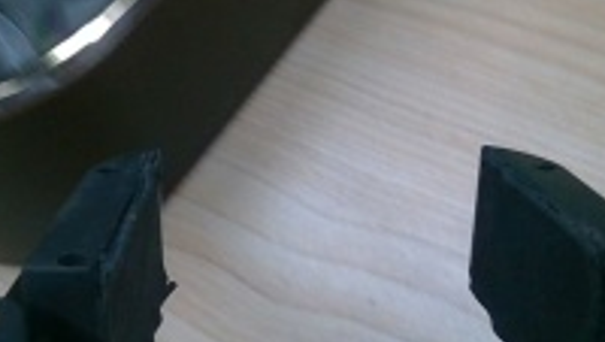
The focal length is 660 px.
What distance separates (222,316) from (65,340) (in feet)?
0.323

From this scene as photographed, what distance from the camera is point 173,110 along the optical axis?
16.2cm

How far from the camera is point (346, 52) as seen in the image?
210mm

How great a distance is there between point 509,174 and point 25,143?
0.092 meters

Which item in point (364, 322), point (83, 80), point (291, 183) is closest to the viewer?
point (83, 80)

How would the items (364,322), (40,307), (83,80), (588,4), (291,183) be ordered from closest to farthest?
1. (40,307)
2. (83,80)
3. (364,322)
4. (291,183)
5. (588,4)

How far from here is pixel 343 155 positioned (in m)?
0.189

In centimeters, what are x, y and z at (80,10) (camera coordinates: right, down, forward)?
(-5.2, -3.7, 14.9)

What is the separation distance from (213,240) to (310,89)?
0.057m

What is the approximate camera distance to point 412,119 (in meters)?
0.195

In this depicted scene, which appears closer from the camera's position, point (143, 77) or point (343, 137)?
point (143, 77)

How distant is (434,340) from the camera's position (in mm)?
161

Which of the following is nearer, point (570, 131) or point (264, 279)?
point (264, 279)

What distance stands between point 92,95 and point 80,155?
0.054 ft

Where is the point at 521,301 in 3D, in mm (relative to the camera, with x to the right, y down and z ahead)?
(29, 17, 90)

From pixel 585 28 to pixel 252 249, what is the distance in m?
0.128

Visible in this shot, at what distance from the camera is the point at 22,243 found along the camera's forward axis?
0.160 meters

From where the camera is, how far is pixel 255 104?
0.652ft

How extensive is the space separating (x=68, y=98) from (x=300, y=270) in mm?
75

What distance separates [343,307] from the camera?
6.51 inches

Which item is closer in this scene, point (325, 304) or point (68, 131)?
point (68, 131)

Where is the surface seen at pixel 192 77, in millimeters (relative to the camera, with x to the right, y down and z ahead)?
(-28, -24, 163)

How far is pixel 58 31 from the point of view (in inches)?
5.60
